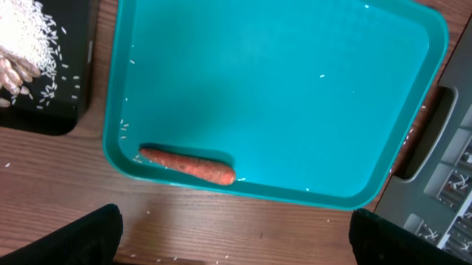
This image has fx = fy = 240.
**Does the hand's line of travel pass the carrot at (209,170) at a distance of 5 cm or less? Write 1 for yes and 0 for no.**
0

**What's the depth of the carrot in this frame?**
About 31.0 cm from the camera.

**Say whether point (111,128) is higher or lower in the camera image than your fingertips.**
In the camera image, point (111,128) appears higher than the fingertips.

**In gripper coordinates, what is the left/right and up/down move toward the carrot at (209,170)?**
It's 3.5 cm left and 10.8 cm down in the gripper's frame.

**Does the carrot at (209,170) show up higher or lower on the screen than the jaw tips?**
The carrot at (209,170) is higher in the shot.

